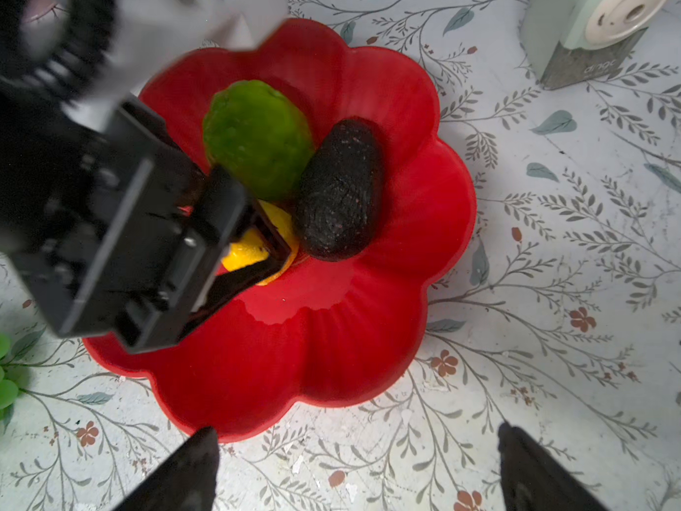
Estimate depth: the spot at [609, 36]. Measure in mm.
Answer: Looks like 193 mm.
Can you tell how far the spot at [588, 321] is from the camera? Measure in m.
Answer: Its depth is about 0.199 m.
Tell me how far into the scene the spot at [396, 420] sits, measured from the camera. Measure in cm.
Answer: Approximately 20.6 cm.
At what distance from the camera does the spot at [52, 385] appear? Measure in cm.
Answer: It's about 25.8 cm away.
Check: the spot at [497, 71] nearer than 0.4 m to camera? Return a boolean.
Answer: true
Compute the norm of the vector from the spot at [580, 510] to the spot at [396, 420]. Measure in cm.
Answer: Straight line: 15.3 cm.
